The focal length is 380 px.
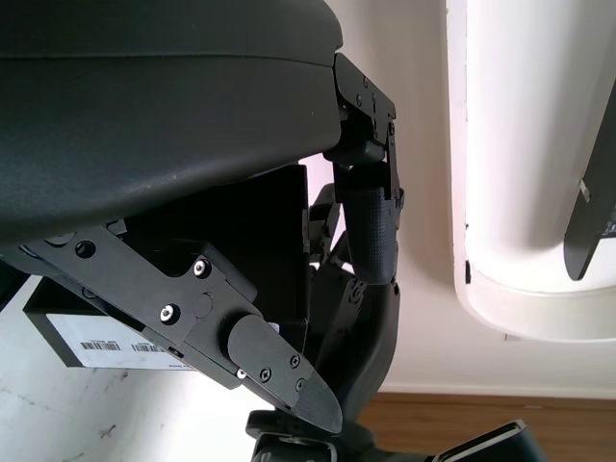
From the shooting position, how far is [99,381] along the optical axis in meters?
0.21

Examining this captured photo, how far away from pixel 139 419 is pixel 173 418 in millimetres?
38

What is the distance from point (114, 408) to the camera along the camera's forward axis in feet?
0.71

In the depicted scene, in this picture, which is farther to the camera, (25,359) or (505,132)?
(505,132)

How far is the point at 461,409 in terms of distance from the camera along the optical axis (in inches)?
76.38

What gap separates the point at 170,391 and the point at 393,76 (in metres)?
0.60

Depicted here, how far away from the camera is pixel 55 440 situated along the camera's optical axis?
180mm

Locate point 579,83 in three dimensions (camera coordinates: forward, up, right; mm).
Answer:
(724, 280, 527)

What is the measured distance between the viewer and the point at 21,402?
0.17 metres

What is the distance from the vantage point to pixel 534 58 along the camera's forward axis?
68.3cm

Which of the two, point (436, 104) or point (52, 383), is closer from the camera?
point (52, 383)

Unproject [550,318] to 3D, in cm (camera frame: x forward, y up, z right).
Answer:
(140.9, -34.0, 91.1)

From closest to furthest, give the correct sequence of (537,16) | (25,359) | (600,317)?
(25,359)
(537,16)
(600,317)

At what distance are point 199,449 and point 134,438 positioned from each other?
8.3 cm

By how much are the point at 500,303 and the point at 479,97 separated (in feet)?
3.06

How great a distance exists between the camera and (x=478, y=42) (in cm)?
66.2

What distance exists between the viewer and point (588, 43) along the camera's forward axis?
2.195 feet
